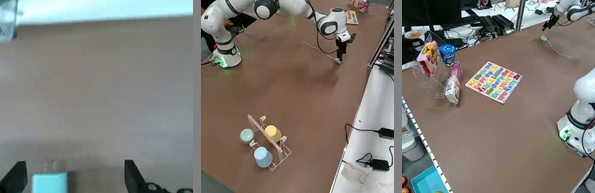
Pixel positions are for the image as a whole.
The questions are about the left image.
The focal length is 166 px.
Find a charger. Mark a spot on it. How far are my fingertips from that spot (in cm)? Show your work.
Where the fingertips would meet: pixel (77, 161), depth ≈ 15.6 cm
Charger: pixel (49, 188), depth ≈ 20.3 cm
Forward = object depth - fingertip depth = 20.3 - 15.6 = 4.7 cm
Right of the fingertips ≈ -3.6 cm
Down from the fingertips ≈ 5.1 cm
Distance = sqrt(forward^2 + right^2 + down^2) = sqrt(4.7^2 + (-3.6)^2 + 5.1^2) = 7.8 cm
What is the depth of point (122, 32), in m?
0.280
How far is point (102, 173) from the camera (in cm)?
22.9
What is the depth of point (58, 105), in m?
0.256
